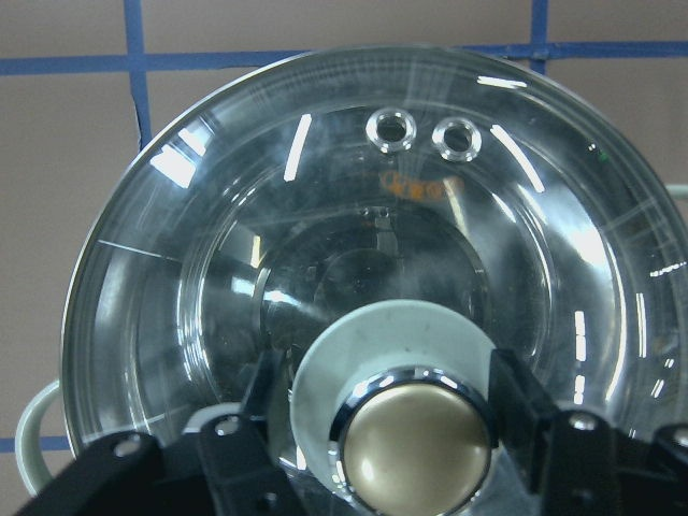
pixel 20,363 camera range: 31.8 cm
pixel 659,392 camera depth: 20.3 cm
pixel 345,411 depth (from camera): 13.0 cm
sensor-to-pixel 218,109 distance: 17.3 cm
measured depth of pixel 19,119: 29.9 cm
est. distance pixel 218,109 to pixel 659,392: 20.3 cm
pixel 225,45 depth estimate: 29.8 cm
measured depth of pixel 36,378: 32.0 cm
